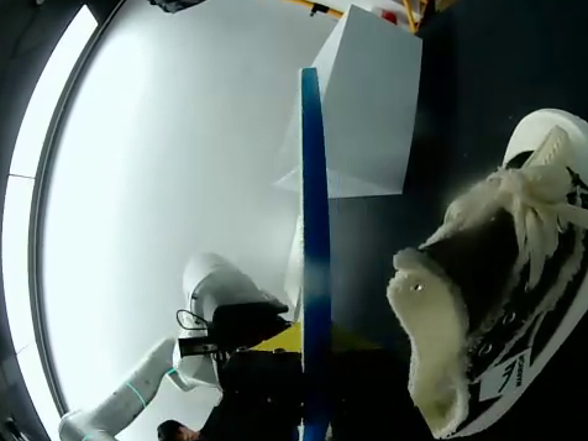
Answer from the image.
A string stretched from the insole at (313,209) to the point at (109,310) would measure 1.92 m.
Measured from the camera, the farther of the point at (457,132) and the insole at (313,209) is the point at (457,132).
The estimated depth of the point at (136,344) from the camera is 1.42 m.
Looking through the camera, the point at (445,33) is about 0.27 m away.
